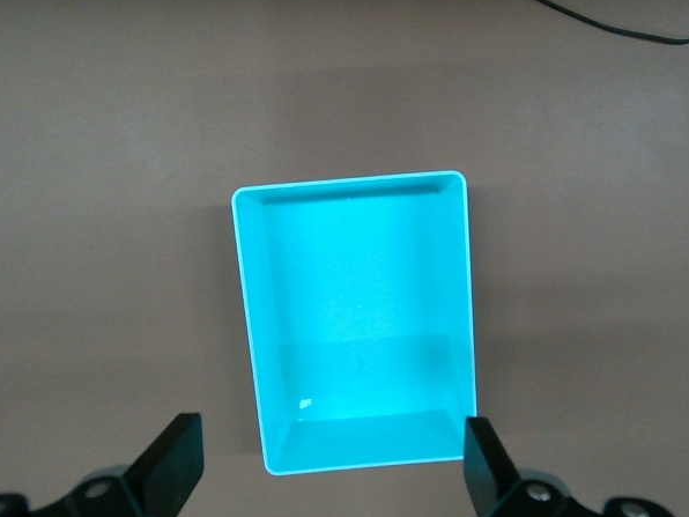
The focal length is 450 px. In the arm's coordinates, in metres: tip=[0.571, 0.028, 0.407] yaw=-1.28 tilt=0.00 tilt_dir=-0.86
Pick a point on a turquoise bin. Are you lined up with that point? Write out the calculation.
Turquoise bin: at (355, 264)
Going straight down, the gripper lands at: (354, 273)
Gap right in the image ≈ 0.002 m
Gap up in the image ≈ 0.012 m
Image right, in the arm's axes = (cos(yaw), sin(yaw)) = (cos(-1.28), sin(-1.28)) = (0.287, -0.958)
Image up, in the arm's axes = (-sin(yaw), cos(yaw)) = (0.958, 0.287)
Move = gap right · image right + gap up · image up = 0.002 · (0.287, -0.958) + 0.012 · (0.958, 0.287) = (0.012, 0.002) m
Target = tip + move = (0.571, 0.028) + (0.012, 0.002) = (0.583, 0.030) m
Length of the move = √(0.012² + 0.002²) = 0.012 m
Lined up (within 0.02 m)? 0.012 < 0.02, so yes
